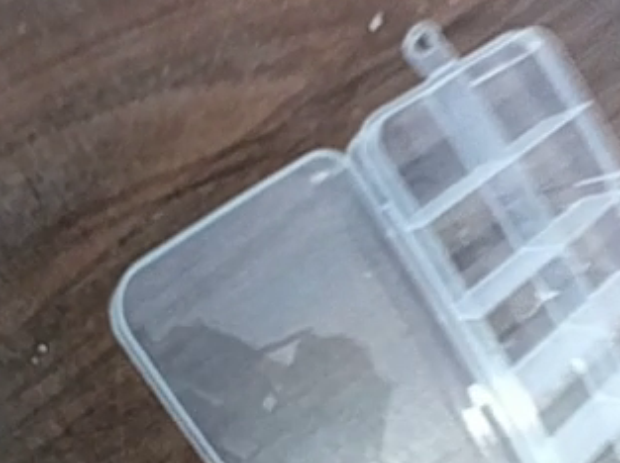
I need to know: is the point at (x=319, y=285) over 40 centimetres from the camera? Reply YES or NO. NO.
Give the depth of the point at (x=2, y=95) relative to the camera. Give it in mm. 142 millimetres.
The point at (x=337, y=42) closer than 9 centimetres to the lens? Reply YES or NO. NO.
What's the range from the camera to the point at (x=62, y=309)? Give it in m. 0.14 metres.
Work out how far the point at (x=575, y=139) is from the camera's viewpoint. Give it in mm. 188 millimetres.
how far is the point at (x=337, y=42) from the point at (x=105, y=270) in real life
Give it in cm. 8 centimetres.
